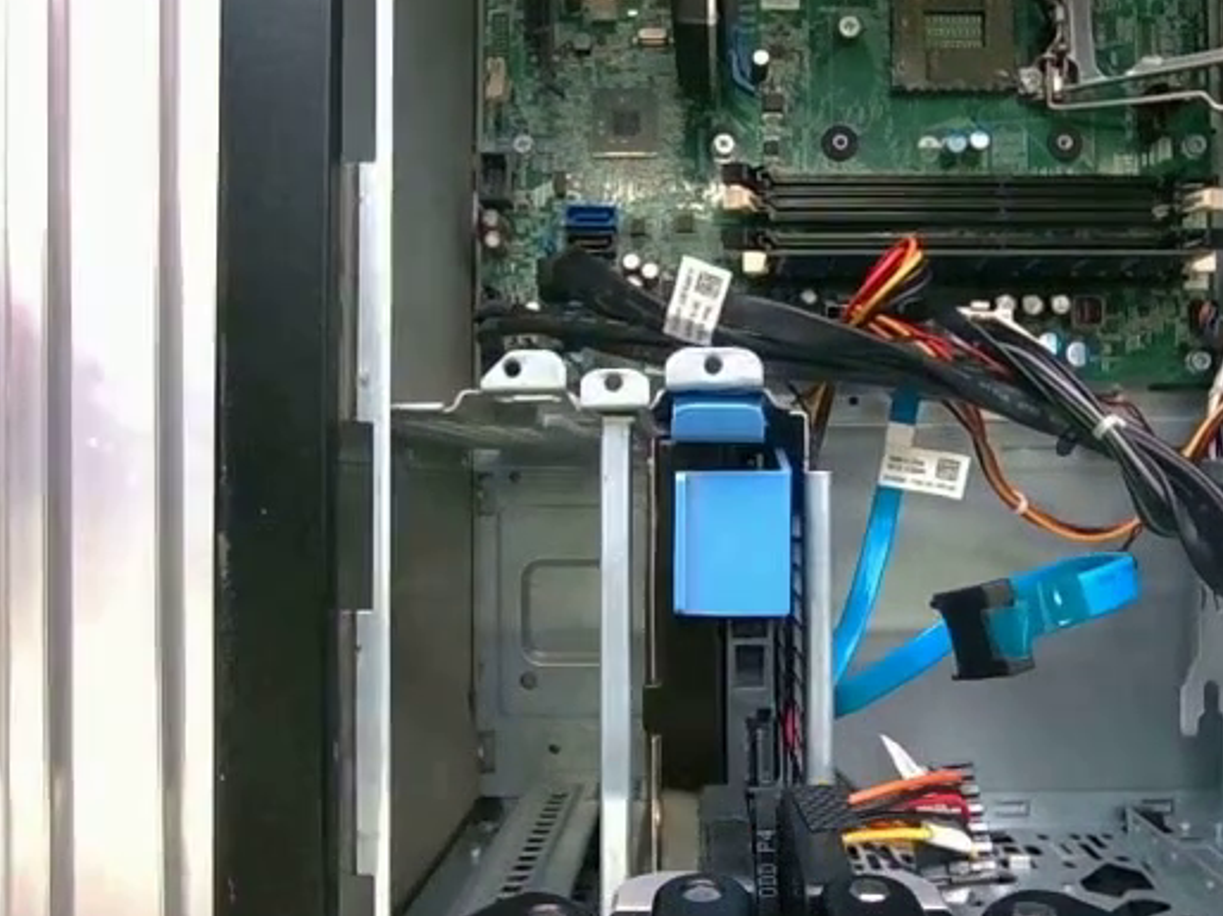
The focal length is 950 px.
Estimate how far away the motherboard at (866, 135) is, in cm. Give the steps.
Actual span: about 24.2 cm
Edges: (481, 135), (1212, 135)
Span in pixels = 1212 - 481 = 731 px
Distance from the camera = focal length * actual span / span in pixels = 950 * 24.2 / 731 = 31.5 cm
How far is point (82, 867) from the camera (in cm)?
32.6
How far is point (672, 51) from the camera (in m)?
0.313
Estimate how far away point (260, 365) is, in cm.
15.3
